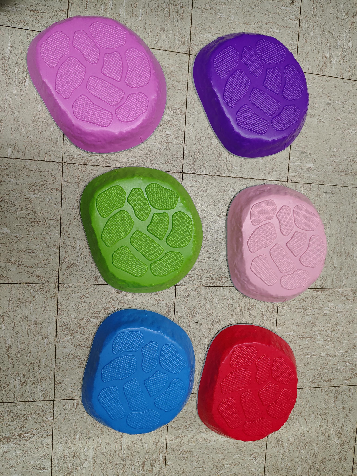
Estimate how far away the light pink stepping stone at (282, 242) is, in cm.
91.7
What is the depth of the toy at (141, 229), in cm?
84.2
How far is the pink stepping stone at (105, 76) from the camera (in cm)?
79.5
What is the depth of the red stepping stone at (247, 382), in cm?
93.3
